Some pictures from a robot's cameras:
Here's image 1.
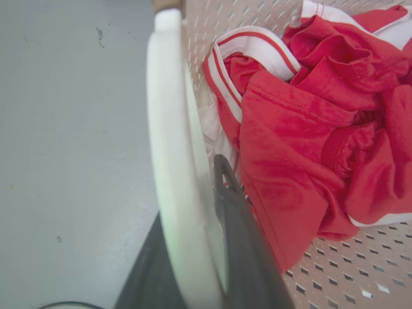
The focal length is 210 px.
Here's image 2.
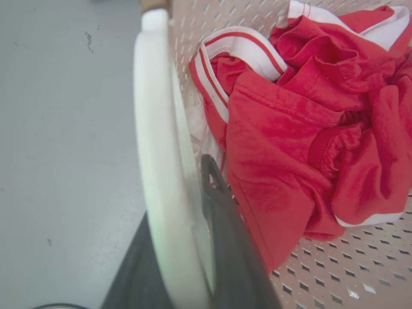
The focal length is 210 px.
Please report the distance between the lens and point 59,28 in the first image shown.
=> About 41 cm.
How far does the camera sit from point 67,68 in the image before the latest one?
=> About 41 cm.
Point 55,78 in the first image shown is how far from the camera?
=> About 42 cm.
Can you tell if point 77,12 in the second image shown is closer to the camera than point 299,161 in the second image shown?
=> No.
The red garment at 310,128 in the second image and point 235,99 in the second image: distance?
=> About 8 cm.
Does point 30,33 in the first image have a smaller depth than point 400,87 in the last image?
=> No.
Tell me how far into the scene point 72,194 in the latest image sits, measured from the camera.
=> About 42 cm.
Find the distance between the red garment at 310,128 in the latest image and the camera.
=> About 20 cm.
